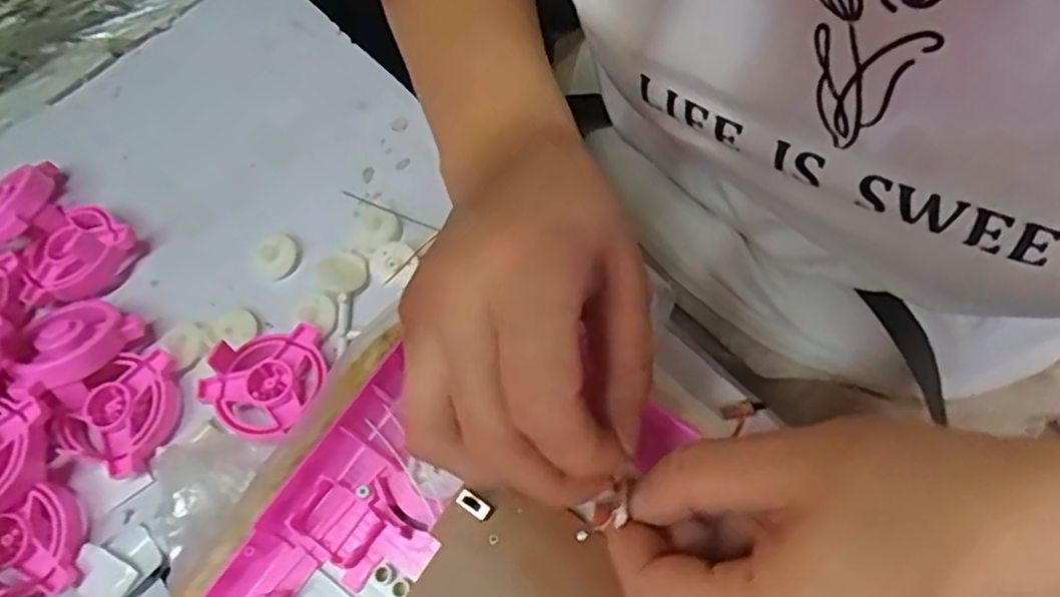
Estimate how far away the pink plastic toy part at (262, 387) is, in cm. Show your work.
Edge pixels: (198, 381), (323, 381)
True span ≈ 5.5 cm
Apparent span = 323 - 198 = 125 px
Focal length ≈ 700 px
Depth = focal length × true span / apparent span = 700 × 5.5 / 125 = 30.8 cm
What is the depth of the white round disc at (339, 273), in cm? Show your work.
Edge pixels: (315, 273), (368, 273)
True span ≈ 2.5 cm
Apparent span = 368 - 315 = 53 px
Depth = focal length × true span / apparent span = 700 × 2.5 / 53 = 33.0 cm
